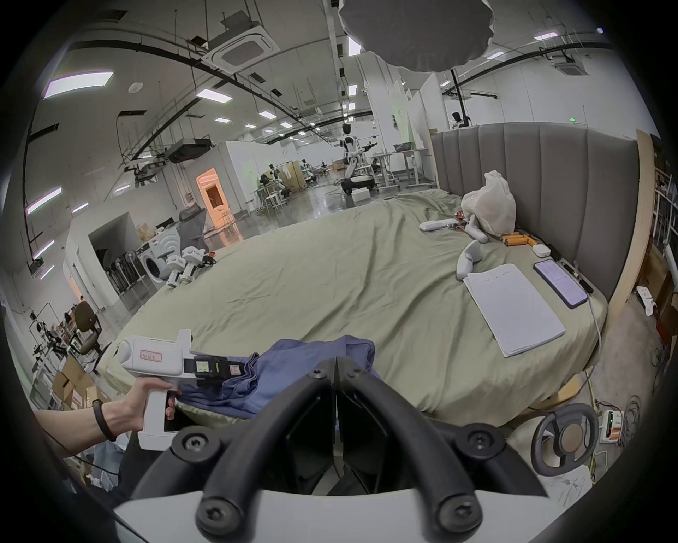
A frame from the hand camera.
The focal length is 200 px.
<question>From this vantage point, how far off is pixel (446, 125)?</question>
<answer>190.1 cm</answer>
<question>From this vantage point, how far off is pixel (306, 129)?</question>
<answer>596.7 cm</answer>
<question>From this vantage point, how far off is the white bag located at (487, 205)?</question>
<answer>46.3 cm</answer>
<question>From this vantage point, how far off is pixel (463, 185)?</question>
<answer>79.1 cm</answer>
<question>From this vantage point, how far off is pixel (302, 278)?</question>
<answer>60.4 cm</answer>
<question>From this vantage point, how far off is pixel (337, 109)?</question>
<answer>565.8 cm</answer>
